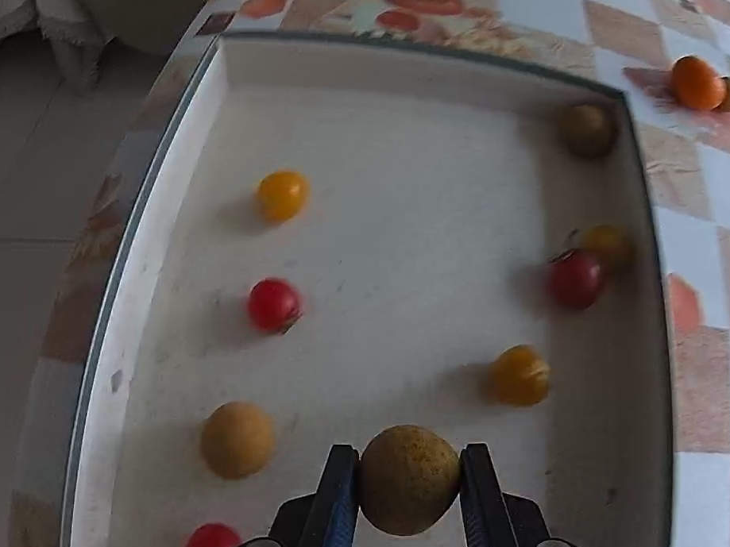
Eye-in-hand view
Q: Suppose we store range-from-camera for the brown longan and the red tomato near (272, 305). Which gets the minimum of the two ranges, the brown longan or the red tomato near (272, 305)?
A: The brown longan.
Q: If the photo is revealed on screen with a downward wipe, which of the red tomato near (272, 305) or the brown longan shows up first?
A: The red tomato.
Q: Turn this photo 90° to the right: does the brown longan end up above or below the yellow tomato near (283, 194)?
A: Below.
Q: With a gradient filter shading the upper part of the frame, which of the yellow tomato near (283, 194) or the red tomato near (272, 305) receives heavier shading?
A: The yellow tomato.
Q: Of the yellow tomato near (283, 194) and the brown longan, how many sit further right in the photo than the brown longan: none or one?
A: None.
